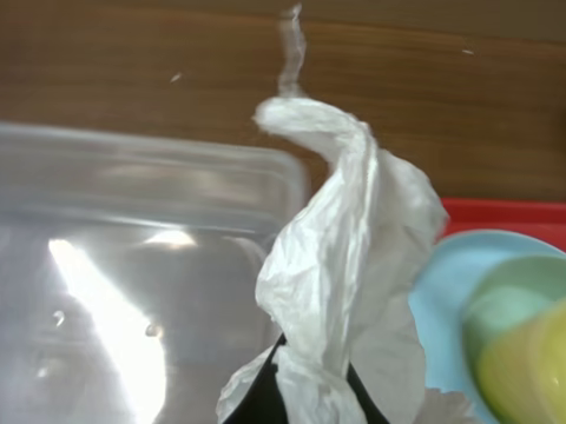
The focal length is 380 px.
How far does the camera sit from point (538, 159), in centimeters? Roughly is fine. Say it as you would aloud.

thirty-two centimetres

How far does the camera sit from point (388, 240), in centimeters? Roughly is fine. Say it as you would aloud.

nine centimetres

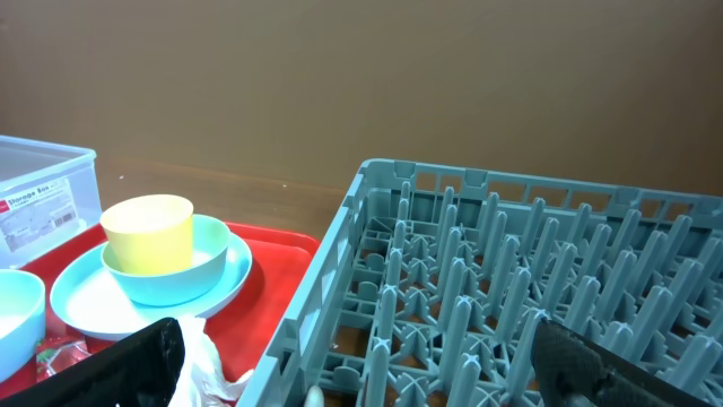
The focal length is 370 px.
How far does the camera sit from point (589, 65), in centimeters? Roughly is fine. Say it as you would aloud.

fifty centimetres

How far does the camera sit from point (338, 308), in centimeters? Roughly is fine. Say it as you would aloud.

thirty-four centimetres

